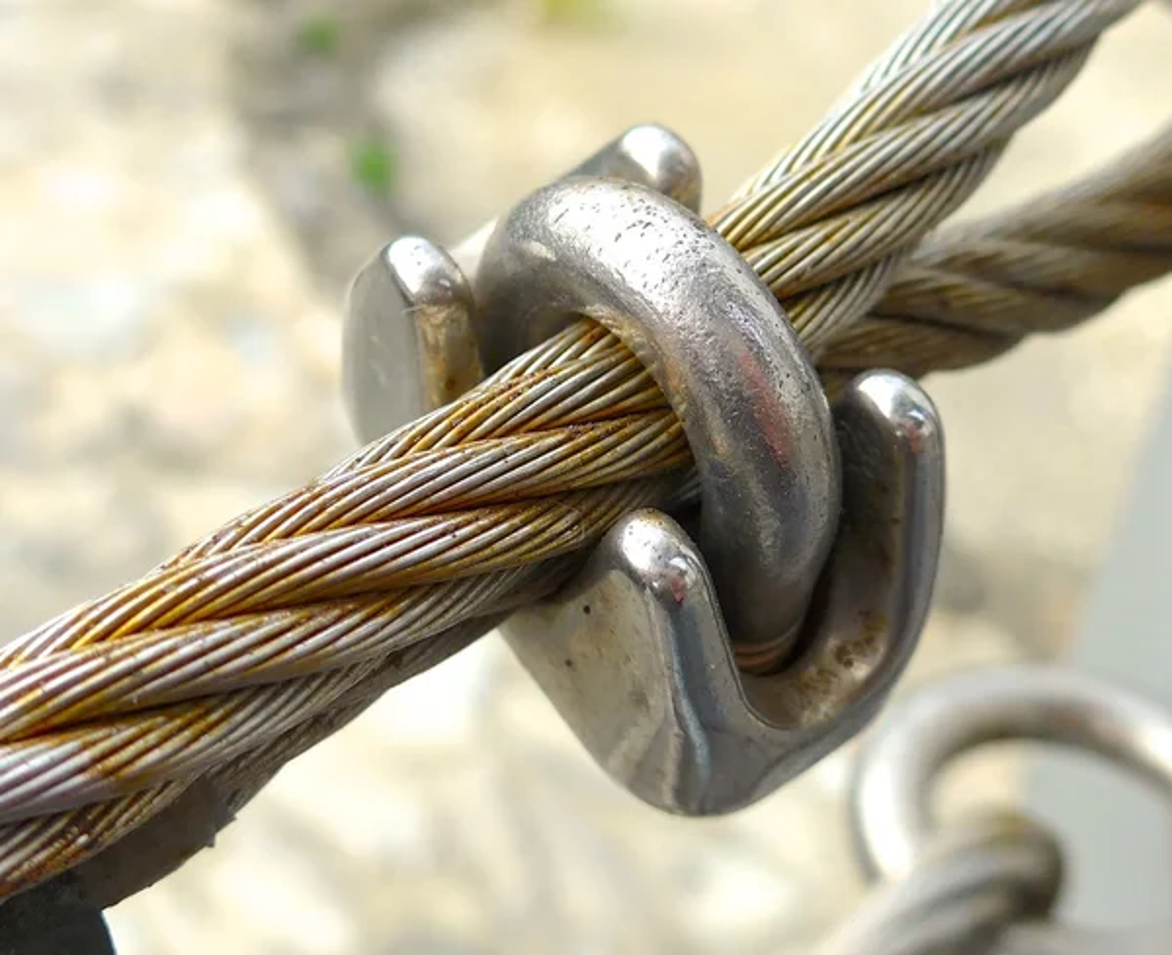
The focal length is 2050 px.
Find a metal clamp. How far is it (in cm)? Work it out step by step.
Location: (753, 514)
Endpoints: (629, 186), (788, 778)
Apparent span = √((788 - 629)² + (778 - 186)²) = 613 px
Real span ≈ 3.9 cm
Distance from the camera = focal length × real span / apparent span = 2050 × 3.9 / 613 = 13.0 cm
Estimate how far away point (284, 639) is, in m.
0.12
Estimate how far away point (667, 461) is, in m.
0.13
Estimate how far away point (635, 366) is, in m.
0.13
